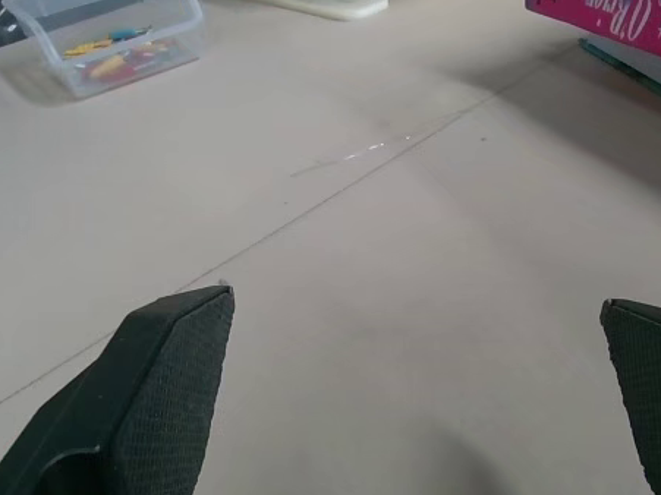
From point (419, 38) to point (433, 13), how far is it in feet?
0.15

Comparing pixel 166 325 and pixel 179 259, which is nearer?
pixel 166 325

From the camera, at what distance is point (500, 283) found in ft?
0.59

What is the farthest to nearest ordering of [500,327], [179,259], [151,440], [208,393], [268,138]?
[268,138]
[179,259]
[500,327]
[208,393]
[151,440]

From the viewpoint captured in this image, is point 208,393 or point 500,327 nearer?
point 208,393

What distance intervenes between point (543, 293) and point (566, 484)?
0.06 metres

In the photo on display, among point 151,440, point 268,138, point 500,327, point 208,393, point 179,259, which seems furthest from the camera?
point 268,138

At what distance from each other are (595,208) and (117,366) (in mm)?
181

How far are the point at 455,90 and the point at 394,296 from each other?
0.496 ft

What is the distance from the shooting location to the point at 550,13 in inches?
10.41

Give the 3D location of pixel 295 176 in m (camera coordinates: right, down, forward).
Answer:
(-0.015, -0.031, 0.257)

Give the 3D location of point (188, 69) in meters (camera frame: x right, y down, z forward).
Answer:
(-0.094, -0.118, 0.394)

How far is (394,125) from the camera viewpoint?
276 millimetres

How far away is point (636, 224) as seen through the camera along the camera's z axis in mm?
191

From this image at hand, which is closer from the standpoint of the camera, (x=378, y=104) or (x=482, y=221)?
(x=482, y=221)

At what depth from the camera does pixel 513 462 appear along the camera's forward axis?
0.433 feet

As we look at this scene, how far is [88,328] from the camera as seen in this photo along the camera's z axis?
20.4cm

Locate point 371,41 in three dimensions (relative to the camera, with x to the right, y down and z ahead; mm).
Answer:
(26, -131, 371)

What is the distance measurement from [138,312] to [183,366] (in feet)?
0.04

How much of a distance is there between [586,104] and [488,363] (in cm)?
16.1

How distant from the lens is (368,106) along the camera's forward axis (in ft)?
0.98

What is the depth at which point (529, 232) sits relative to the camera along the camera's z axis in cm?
19.8

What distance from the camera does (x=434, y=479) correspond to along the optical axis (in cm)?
13.3
